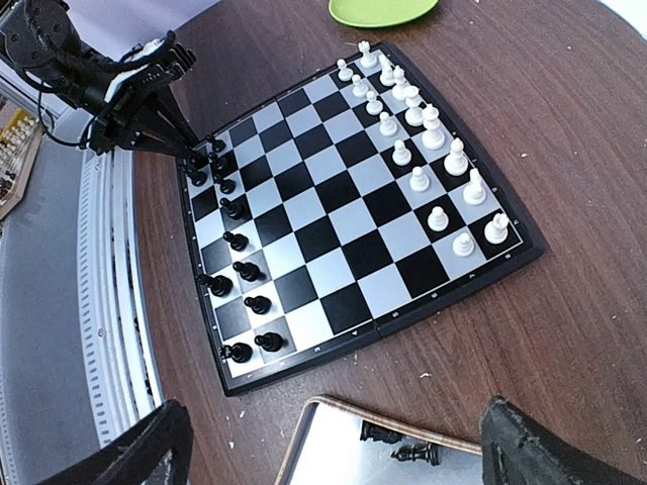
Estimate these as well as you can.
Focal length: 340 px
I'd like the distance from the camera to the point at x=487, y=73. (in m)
~0.30 m
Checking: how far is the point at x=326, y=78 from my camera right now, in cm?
~34 cm
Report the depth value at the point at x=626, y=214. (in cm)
~22 cm
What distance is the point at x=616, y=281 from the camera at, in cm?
~21 cm
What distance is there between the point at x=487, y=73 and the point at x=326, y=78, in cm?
~17 cm
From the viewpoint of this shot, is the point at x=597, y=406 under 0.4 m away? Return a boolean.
true
